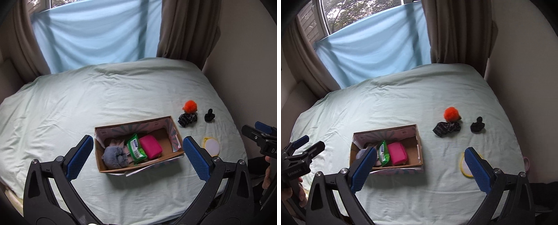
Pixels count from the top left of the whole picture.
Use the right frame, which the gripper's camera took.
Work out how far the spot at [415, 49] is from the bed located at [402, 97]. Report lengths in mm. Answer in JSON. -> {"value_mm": 582}
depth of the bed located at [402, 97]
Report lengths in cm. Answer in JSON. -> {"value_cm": 67.2}
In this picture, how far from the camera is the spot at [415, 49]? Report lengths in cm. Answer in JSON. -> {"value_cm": 88.8}
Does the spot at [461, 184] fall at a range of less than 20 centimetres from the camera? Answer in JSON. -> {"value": false}
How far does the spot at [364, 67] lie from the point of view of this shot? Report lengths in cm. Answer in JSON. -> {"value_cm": 96.7}
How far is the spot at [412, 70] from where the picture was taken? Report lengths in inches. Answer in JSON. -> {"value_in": 30.0}
